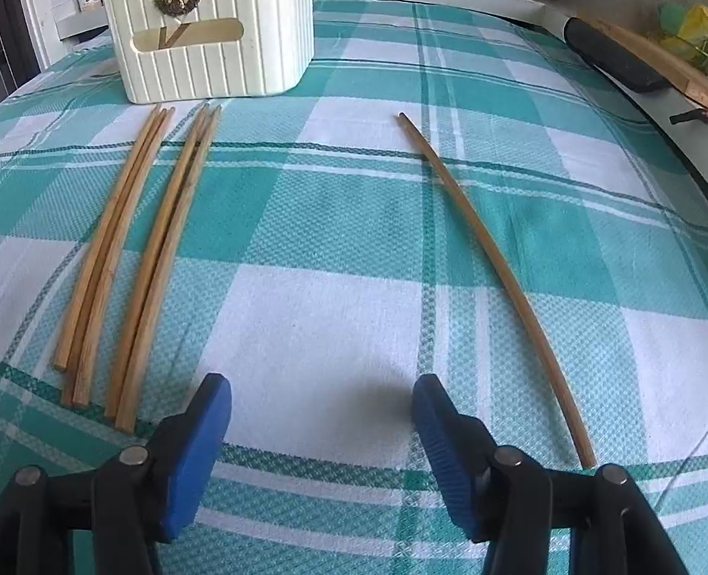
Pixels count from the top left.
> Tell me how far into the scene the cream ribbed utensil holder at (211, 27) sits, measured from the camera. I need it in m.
0.217 m
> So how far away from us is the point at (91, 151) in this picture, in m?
0.220 m
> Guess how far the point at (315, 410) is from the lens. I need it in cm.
12.2 cm
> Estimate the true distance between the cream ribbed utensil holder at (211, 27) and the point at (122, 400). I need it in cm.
25.3 cm
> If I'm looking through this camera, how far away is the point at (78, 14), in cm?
51.1 cm
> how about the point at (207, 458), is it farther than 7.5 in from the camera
no
